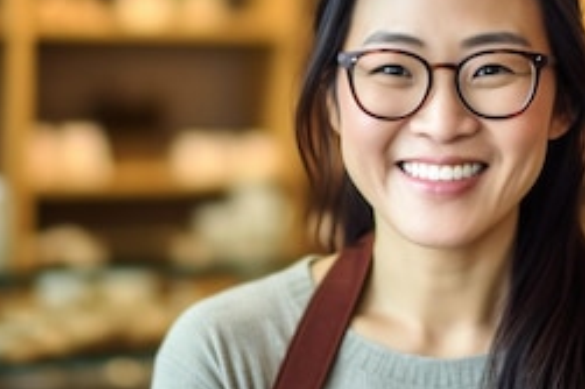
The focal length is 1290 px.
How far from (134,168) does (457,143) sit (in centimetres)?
377

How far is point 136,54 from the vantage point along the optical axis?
17.0ft

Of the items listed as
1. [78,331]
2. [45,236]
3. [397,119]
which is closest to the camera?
[397,119]

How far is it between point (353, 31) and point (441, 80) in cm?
13

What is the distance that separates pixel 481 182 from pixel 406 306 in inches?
7.5

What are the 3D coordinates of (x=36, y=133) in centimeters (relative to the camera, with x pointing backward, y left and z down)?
(-479, 93, -22)

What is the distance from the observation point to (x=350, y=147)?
1.41m

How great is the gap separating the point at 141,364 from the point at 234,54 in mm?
3246

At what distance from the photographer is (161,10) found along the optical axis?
4881 millimetres

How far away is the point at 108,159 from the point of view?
503cm

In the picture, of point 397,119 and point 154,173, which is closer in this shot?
point 397,119

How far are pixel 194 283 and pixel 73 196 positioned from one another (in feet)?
6.35

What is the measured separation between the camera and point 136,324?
2705 millimetres

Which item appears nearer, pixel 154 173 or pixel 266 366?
pixel 266 366

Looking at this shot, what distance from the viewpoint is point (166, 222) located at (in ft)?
17.3

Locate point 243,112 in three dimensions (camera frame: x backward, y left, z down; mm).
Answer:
(-5328, 199, -336)

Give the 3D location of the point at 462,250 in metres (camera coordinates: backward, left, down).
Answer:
(-1.45, -0.19, 0.06)

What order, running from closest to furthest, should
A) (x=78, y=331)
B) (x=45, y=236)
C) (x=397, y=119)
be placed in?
(x=397, y=119), (x=78, y=331), (x=45, y=236)

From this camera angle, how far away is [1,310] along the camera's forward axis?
2768 mm

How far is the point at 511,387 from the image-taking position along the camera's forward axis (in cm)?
139

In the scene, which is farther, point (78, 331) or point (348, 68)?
point (78, 331)

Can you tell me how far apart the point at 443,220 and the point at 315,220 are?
1.13 feet

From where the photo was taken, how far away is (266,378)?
1430mm
